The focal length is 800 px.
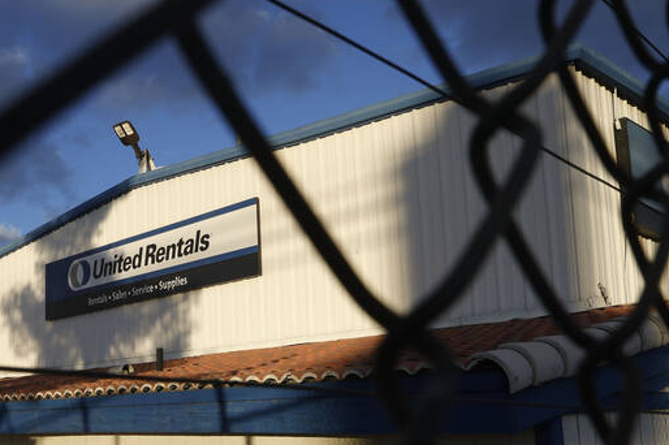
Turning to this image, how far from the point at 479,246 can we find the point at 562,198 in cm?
808

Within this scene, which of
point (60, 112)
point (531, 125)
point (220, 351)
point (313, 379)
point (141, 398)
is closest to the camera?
point (60, 112)

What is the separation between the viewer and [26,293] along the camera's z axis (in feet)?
46.0

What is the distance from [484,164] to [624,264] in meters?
8.54

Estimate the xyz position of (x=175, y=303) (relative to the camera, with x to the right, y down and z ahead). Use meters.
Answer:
(-2.31, 1.17, 11.31)

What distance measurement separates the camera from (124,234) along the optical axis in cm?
1221

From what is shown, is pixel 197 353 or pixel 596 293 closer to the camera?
pixel 596 293

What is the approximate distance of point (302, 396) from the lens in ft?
18.0

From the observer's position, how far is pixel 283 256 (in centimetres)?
1038

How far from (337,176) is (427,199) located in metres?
1.28

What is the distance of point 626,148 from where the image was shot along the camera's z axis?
29.8ft

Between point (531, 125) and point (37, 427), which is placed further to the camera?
point (37, 427)

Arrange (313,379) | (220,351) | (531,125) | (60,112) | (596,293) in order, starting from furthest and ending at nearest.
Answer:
(220,351), (596,293), (313,379), (531,125), (60,112)

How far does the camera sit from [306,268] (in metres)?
10.1

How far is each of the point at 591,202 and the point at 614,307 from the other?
1.13m

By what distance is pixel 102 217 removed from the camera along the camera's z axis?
1268 cm

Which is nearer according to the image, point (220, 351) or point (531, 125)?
point (531, 125)

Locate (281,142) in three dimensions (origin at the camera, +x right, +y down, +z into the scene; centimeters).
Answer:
(-68, -97, 1007)

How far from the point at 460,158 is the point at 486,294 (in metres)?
1.50

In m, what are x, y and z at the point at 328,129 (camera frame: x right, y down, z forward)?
(-0.11, -1.12, 10.10)

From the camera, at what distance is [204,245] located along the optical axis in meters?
11.1

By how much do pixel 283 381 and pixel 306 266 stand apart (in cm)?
444

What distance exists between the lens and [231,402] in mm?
5985
